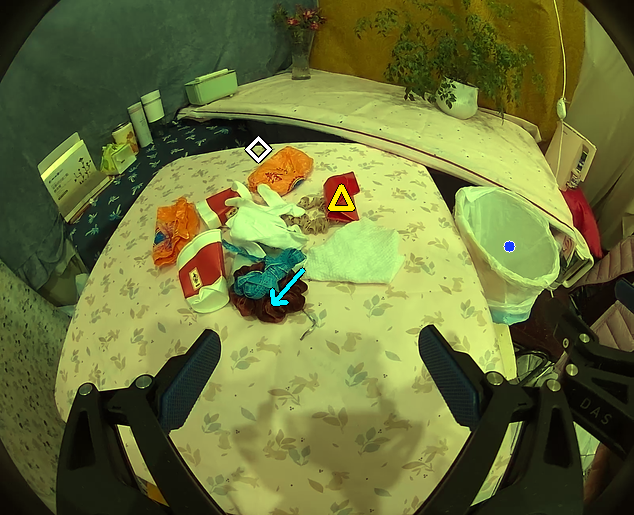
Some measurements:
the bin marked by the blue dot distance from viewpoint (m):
0.45
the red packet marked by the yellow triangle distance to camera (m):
0.33
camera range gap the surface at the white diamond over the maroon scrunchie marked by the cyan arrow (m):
0.27
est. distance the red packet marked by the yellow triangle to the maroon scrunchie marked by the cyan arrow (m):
0.17
